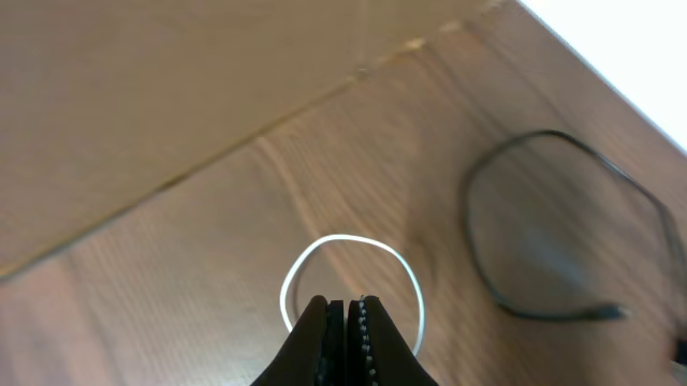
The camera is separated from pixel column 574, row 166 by 34.3 cm.
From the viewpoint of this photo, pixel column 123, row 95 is 22.5 cm away.
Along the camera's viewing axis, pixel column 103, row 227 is 31.0 cm out.
